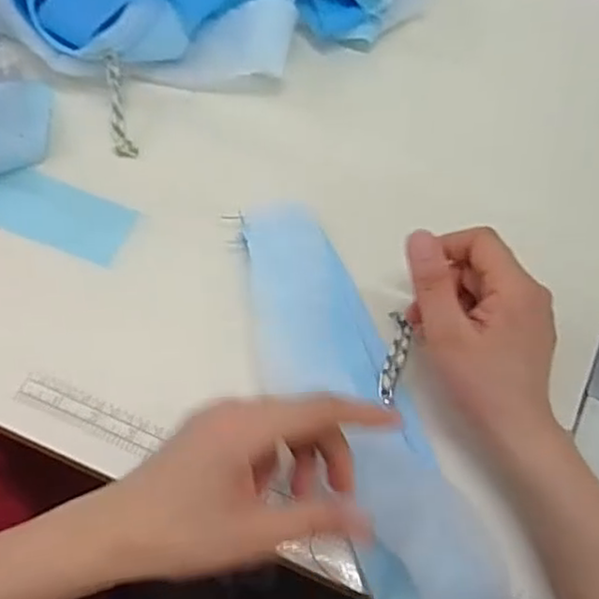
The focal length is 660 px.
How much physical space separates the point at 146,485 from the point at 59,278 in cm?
20.4

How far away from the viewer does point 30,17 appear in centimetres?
50.0

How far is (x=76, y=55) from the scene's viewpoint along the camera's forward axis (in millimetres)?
501

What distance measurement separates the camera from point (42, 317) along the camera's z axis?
442 millimetres

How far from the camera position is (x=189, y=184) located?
47.7 cm

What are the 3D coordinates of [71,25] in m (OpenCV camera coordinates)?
(-0.156, -0.183, 0.499)

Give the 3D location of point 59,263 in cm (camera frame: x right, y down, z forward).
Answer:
(-15.8, -2.0, 45.4)

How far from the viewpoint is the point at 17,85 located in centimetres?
52.5

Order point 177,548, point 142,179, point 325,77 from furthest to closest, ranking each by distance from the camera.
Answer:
1. point 325,77
2. point 142,179
3. point 177,548

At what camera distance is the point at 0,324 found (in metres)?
0.439

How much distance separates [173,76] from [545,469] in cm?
38.5

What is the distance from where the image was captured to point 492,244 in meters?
0.382

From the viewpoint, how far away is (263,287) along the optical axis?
0.432 meters

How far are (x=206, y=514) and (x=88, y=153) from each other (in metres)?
0.304

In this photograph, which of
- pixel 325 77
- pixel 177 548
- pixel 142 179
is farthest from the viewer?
pixel 325 77

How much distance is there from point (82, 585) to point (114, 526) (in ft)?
0.096

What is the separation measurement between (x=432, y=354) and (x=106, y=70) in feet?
1.030

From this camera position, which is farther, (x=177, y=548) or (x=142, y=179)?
(x=142, y=179)

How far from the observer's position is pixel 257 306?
0.429 meters

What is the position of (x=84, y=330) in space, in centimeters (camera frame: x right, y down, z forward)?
(-14.0, 2.3, 44.0)

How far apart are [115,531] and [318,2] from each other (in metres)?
0.418

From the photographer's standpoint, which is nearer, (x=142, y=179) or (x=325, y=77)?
(x=142, y=179)
